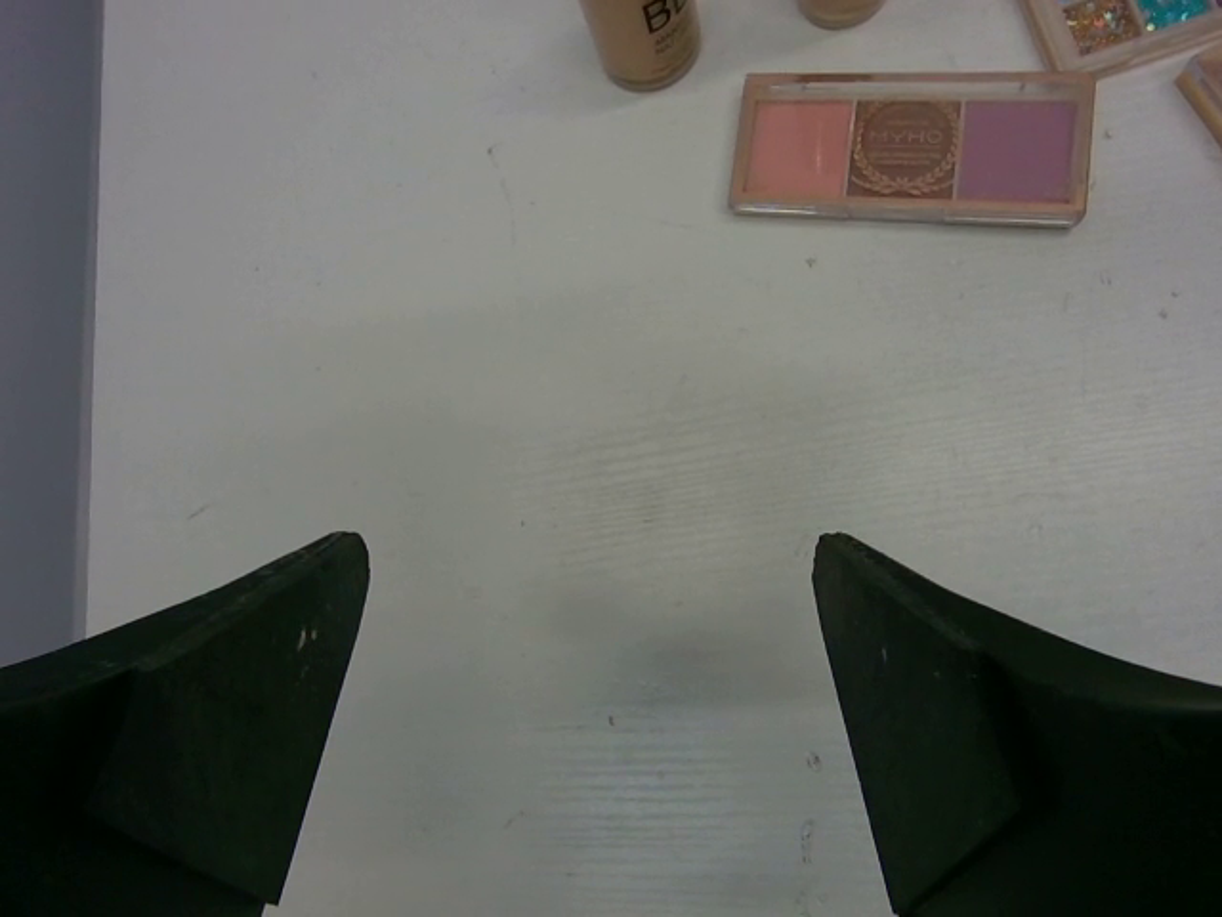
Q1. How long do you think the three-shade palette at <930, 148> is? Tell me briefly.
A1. Somewhere around 4.1 in.

